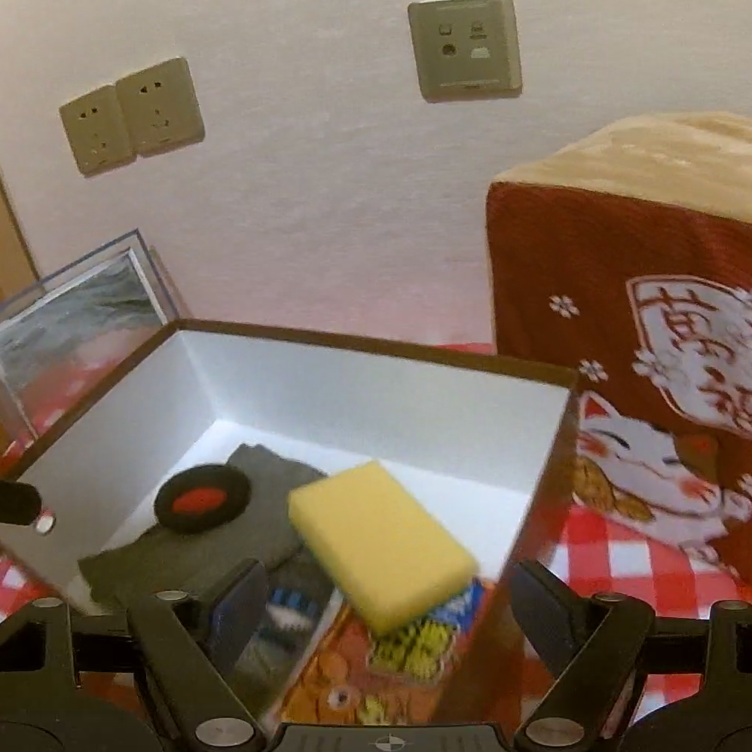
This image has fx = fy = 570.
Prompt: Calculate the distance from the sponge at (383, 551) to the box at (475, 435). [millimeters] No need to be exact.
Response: 107 mm.

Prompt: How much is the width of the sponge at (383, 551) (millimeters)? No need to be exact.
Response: 73 mm.

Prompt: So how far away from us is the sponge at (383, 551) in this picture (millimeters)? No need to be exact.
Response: 337 mm.

